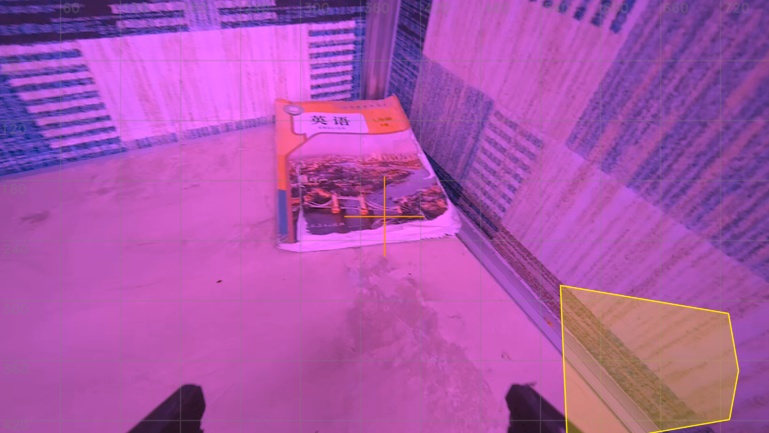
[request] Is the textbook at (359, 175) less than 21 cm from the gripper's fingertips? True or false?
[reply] False
